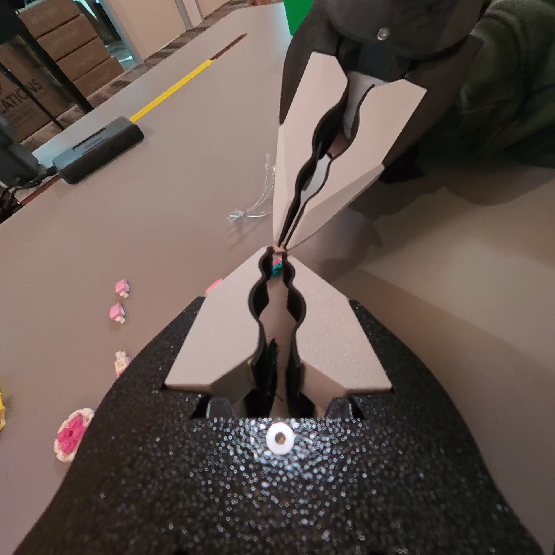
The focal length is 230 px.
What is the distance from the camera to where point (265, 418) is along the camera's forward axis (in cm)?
13.7

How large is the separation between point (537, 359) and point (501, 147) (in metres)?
0.162

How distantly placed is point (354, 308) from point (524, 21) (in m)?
0.211

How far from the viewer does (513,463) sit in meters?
0.105

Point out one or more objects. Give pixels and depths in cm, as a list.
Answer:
- white-ringed screw [280, 438]: 5.2 cm

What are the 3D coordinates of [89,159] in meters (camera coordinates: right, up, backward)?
(-0.270, 0.169, -0.333)

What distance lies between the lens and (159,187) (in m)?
0.284

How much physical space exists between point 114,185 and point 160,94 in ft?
0.833

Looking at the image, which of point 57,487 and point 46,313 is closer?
point 57,487

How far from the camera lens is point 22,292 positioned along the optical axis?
24.5 cm

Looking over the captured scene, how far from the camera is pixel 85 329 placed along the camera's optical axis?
201mm

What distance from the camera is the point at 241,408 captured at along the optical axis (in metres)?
0.142

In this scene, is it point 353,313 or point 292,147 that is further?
point 292,147

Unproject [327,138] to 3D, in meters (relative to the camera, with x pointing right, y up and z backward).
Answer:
(0.032, 0.088, -0.148)

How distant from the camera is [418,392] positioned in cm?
6.3

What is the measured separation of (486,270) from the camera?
15.0 centimetres

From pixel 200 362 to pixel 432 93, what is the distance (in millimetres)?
159
